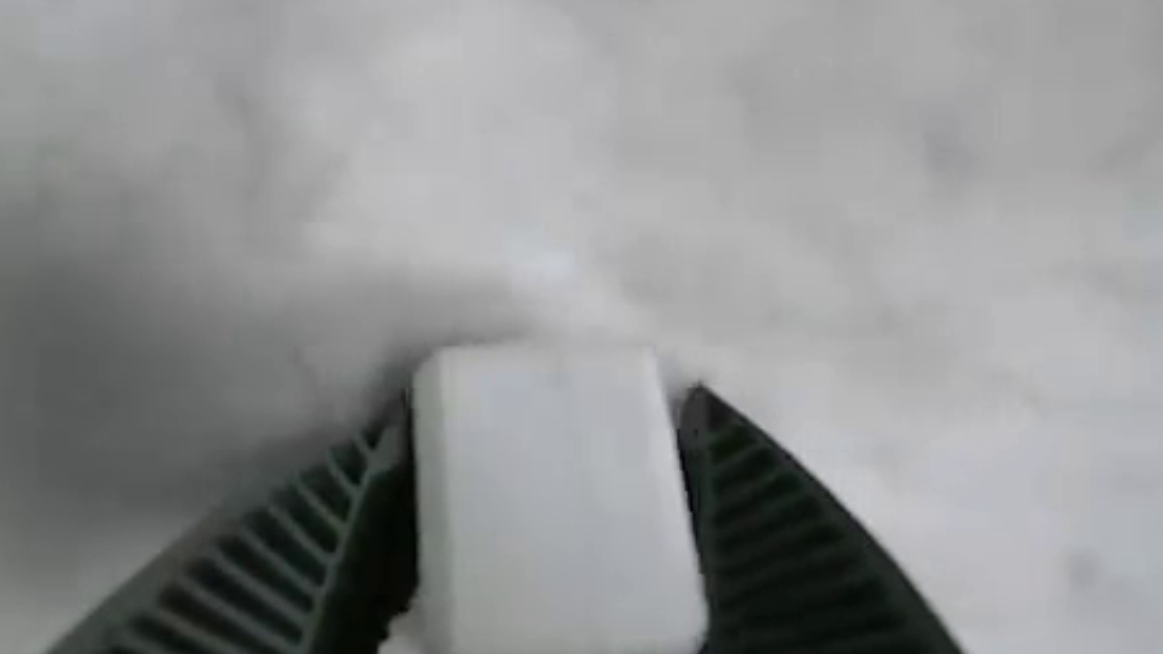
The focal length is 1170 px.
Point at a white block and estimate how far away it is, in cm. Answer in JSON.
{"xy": [562, 590], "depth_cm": 10.2}
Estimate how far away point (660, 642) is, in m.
0.099
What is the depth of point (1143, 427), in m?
0.140
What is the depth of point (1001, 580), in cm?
15.5
